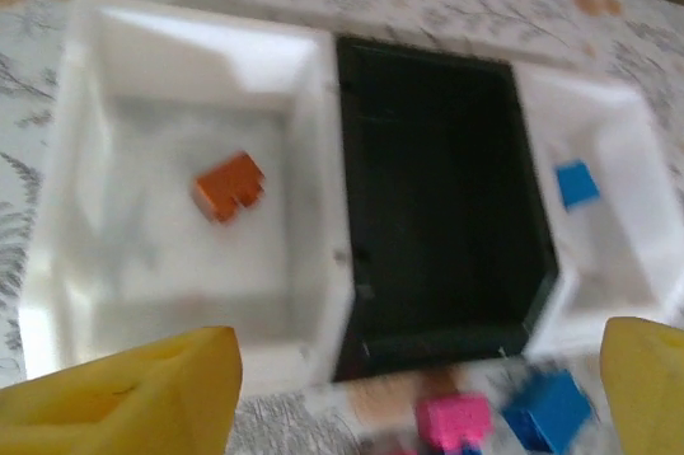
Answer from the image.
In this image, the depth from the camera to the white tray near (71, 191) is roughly 19.5 cm.
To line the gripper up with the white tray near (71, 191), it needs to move 13.7 cm left.
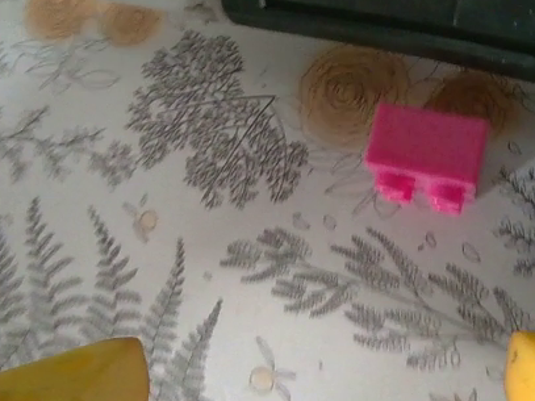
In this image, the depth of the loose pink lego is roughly 14.2 cm.
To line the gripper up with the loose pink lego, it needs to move 2.9 cm right.
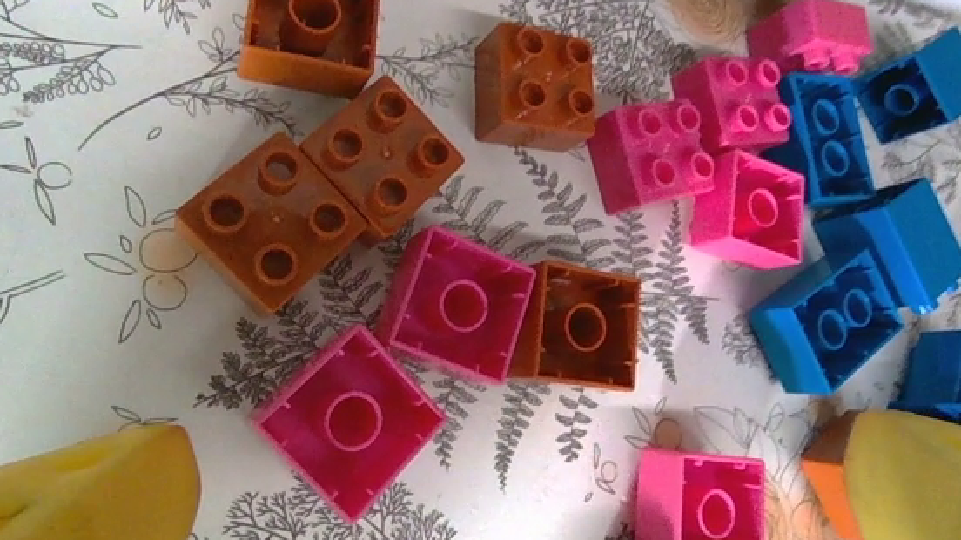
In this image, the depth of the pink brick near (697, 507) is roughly 18.9 cm.
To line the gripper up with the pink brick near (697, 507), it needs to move 5.1 cm right.
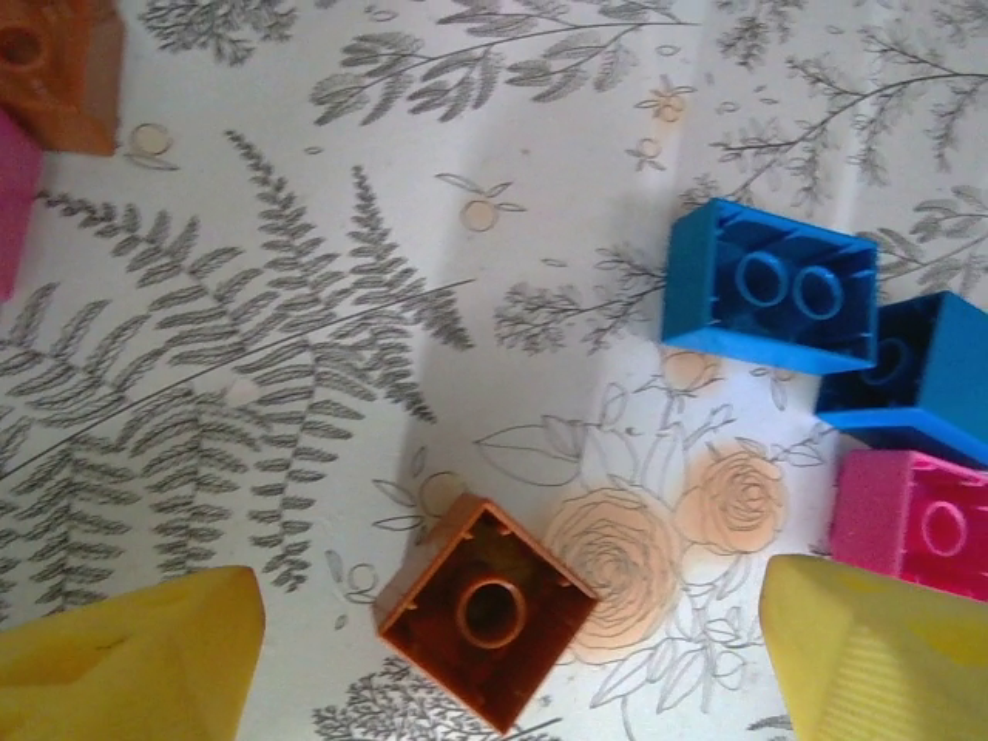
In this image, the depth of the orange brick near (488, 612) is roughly 12.3 cm.
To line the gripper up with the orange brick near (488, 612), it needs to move 0.4 cm left.
